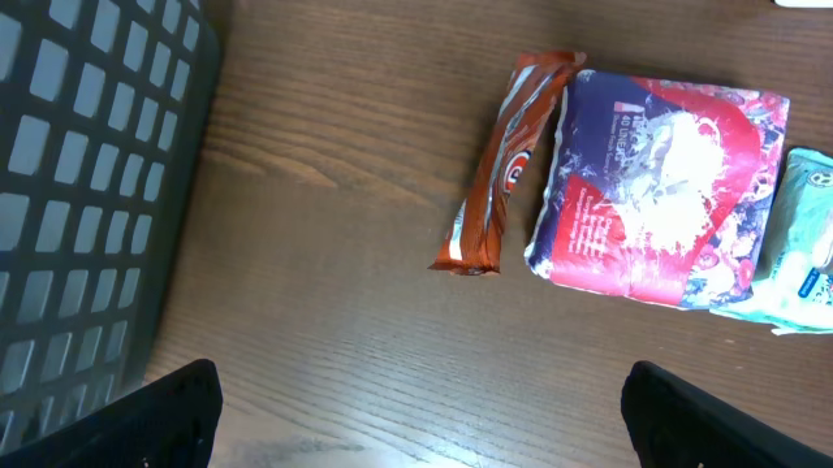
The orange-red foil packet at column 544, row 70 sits 0.255 meters from the gripper's fingertips.
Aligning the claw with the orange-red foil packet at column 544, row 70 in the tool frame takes 0.084 meters right and 0.047 meters up.
